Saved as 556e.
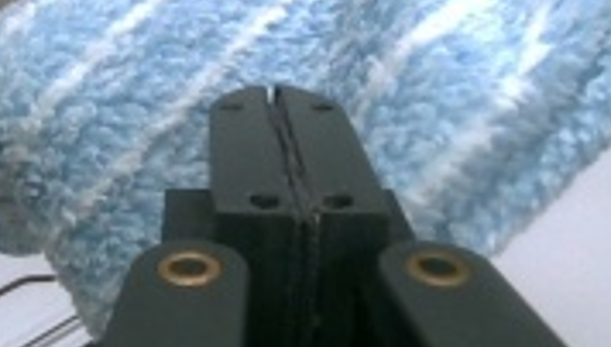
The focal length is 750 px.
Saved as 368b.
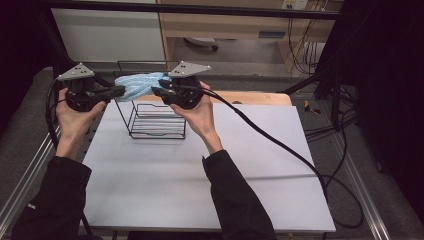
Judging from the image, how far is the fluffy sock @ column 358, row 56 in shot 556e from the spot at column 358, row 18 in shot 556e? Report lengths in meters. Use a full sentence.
The spot at column 358, row 18 in shot 556e lies at a distance from the fluffy sock @ column 358, row 56 in shot 556e of about 0.006 metres.
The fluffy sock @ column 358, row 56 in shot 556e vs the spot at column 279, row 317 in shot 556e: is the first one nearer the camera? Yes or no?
No
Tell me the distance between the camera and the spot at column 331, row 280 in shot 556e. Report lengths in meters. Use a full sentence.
The picture puts the spot at column 331, row 280 in shot 556e at a depth of 0.082 metres.
